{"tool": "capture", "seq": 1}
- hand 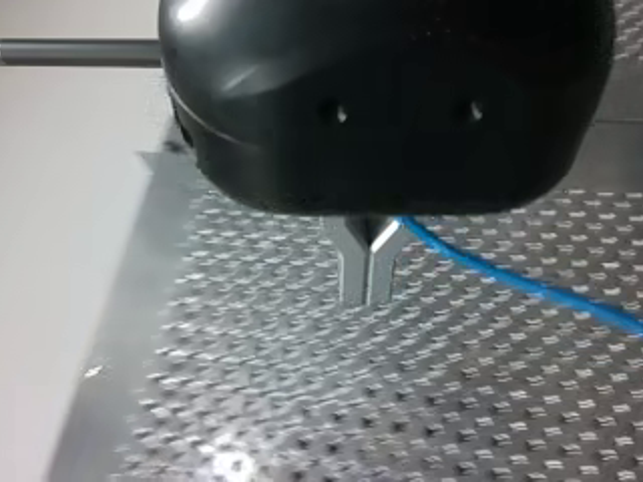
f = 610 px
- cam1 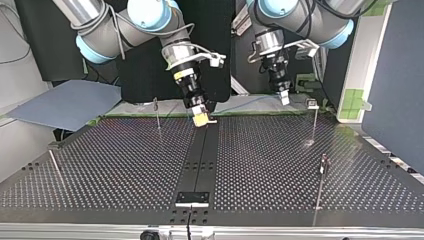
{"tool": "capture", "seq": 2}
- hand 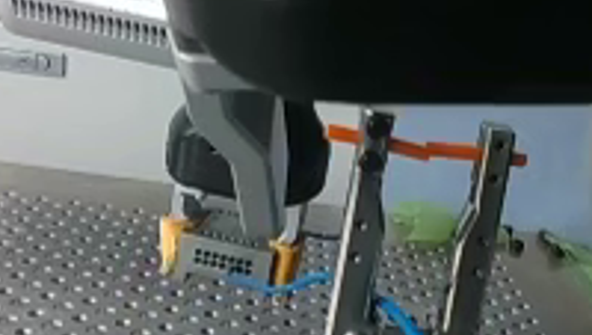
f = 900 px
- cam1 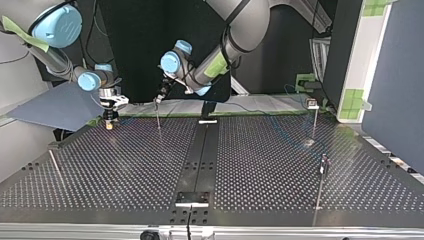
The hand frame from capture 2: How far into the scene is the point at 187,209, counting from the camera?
41.4 centimetres.
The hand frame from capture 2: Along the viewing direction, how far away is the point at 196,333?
44.0 centimetres.
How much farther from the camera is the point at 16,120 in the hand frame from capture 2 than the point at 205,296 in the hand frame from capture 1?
64.8 centimetres.
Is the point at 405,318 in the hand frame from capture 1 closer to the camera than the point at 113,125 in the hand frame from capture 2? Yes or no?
Yes.
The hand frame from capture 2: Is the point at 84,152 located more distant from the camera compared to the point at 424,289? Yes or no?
Yes.
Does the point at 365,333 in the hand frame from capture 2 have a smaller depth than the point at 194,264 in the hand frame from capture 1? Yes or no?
Yes.
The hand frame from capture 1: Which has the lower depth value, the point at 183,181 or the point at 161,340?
The point at 161,340.
